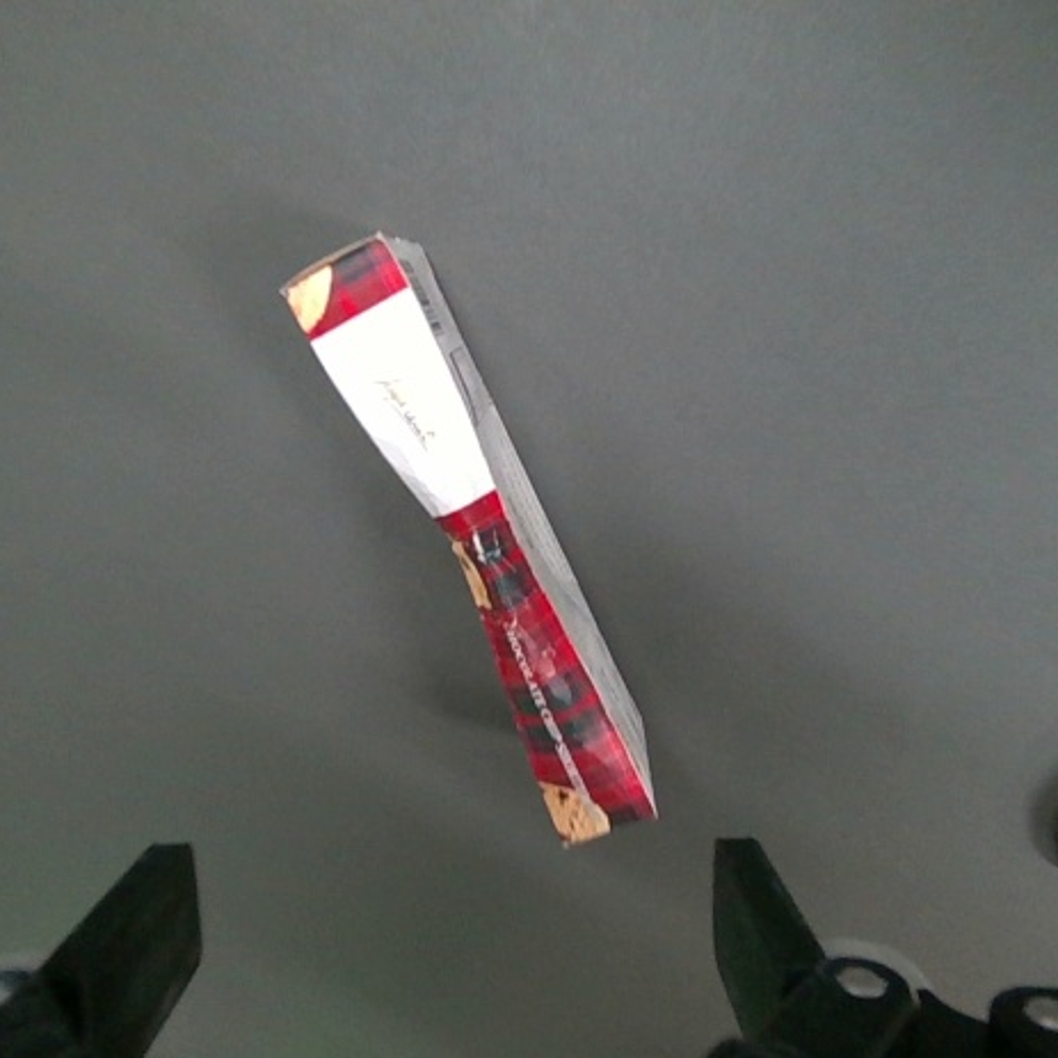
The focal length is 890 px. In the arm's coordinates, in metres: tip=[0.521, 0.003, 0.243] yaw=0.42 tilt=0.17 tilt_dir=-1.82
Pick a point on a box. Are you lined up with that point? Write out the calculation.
Box: at (474, 538)
Where the gripper would land: (523, 577)
Error right in the picture: about -0.016 m
Error up in the picture: about 0.015 m
Picture right, in the arm's axes = (cos(yaw), sin(yaw)) = (cos(0.42), sin(0.42)) = (0.913, 0.408)
Picture up, in the arm's axes = (-sin(yaw), cos(yaw)) = (-0.408, 0.913)
Move = error right * picture right + error up * picture up = -0.016 * (0.913, 0.408) + 0.015 * (-0.408, 0.913) = (-0.021, 0.007) m
Goal = tip + move = (0.521, 0.003) + (-0.021, 0.007) = (0.500, 0.010) m
Length of the move = sqrt((-0.021)^2 + 0.007^2) = 0.022 m
Lined up (within 0.02 m)? 0.022 >= 0.02, so no
